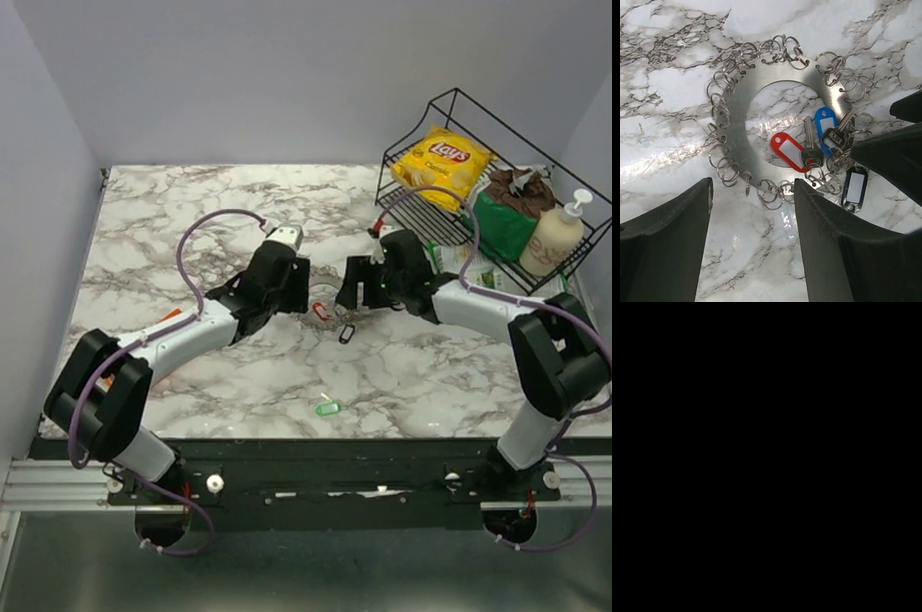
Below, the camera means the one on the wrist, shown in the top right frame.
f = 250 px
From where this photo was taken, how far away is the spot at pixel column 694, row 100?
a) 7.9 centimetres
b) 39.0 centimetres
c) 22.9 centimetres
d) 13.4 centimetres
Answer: c
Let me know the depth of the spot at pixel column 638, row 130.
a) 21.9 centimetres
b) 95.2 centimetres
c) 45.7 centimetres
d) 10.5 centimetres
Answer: a
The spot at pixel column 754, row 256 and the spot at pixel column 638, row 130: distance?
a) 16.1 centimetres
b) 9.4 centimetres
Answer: a
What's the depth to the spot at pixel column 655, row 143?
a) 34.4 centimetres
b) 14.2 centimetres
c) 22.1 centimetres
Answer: c
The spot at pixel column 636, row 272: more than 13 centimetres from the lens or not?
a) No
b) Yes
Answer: a
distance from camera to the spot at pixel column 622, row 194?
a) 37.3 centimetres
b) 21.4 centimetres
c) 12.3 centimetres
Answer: b
